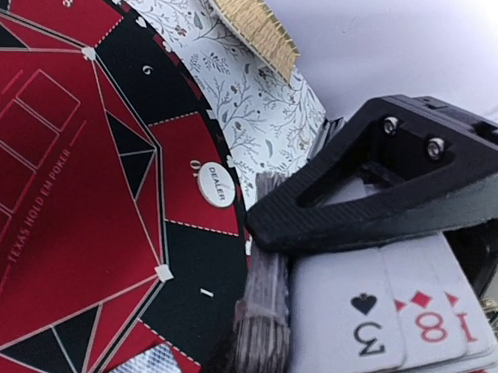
What planar move lines the claw up with the playing card at pixel [345, 327], no forward motion? I need it in metres. Reply in plain English.
Move 0.012m right and 0.031m up.
What's the z-distance of the playing card at pixel [345, 327] from the camera? I need it in metres. Reply in plain English.
The playing card at pixel [345, 327] sits about 0.061m away.
